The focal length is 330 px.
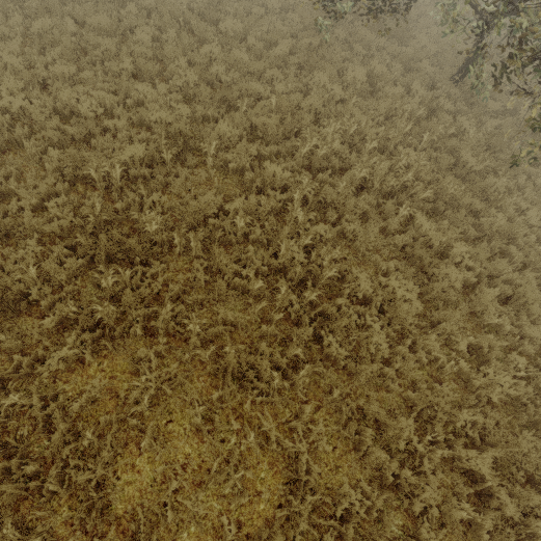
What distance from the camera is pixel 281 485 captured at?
481 centimetres

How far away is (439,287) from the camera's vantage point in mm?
6482

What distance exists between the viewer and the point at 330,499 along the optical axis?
471 centimetres

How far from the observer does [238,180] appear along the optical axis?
7.47 m

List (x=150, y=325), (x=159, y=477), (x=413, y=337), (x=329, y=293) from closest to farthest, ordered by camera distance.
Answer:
(x=159, y=477) → (x=150, y=325) → (x=413, y=337) → (x=329, y=293)

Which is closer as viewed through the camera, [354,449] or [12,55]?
[354,449]

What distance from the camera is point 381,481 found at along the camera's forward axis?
203 inches

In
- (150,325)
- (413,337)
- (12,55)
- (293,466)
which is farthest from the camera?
(12,55)

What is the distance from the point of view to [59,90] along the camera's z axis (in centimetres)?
687

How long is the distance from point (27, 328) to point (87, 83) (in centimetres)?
650

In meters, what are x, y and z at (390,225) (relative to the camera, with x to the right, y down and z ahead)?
(2.59, -1.00, 7.36)

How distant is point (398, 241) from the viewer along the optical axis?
23.8 ft

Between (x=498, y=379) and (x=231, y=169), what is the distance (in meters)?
6.32

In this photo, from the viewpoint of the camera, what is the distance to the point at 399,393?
5.88 m

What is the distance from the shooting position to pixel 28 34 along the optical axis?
8443mm

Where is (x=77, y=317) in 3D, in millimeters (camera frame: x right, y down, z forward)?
(-3034, 718, 5074)

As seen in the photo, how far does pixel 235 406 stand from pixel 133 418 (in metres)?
1.47

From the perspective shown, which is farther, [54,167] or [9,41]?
[9,41]

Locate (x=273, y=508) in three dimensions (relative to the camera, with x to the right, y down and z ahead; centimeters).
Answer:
(2, 317, 473)

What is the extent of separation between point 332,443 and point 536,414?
3575mm

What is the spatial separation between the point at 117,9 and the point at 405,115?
944 cm

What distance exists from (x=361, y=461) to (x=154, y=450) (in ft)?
9.93

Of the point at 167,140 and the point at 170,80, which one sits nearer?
the point at 167,140
